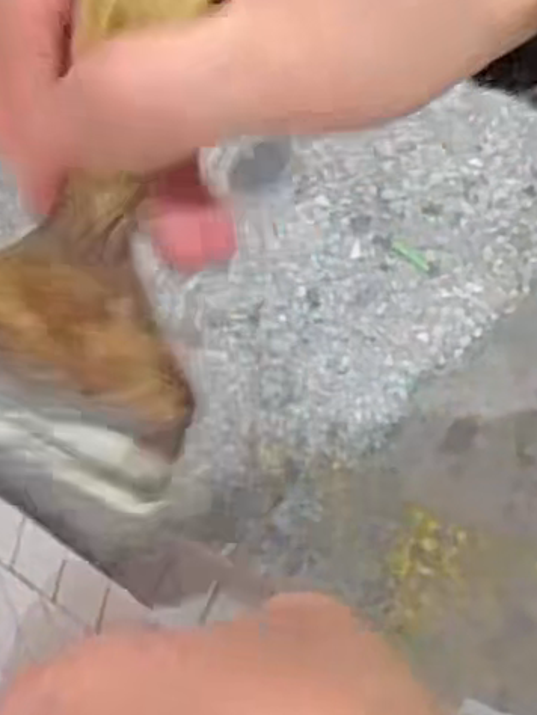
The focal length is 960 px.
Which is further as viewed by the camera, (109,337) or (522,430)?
(522,430)

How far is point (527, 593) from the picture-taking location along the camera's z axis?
0.987m

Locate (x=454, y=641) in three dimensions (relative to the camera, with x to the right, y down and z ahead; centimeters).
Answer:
(18.7, 28.4, 97.4)

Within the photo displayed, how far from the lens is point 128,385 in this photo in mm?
236

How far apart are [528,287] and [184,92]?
0.941m

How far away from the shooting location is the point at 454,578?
3.264 feet

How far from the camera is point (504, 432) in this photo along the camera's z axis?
1024 millimetres

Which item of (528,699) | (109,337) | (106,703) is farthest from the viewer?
(528,699)

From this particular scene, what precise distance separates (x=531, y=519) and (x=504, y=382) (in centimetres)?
15.0

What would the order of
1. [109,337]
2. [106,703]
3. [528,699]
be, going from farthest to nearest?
[528,699] → [109,337] → [106,703]

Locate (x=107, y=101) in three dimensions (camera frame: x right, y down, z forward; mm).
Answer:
(-29, -46, 172)

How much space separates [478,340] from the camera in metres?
1.055

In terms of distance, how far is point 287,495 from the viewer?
3.296ft

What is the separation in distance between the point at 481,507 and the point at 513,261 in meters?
0.271

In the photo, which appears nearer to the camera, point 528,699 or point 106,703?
point 106,703

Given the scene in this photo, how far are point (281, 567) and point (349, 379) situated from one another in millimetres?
209

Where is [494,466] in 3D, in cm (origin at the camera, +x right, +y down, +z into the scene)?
(23.9, 11.5, 102.0)

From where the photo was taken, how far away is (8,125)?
19.5cm

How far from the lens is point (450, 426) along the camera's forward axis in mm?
1027

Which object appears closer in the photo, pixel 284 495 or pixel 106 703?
pixel 106 703

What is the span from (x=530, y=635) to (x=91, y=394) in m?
0.836

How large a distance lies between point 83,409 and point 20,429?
2.4cm

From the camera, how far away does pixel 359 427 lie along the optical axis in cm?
102.4
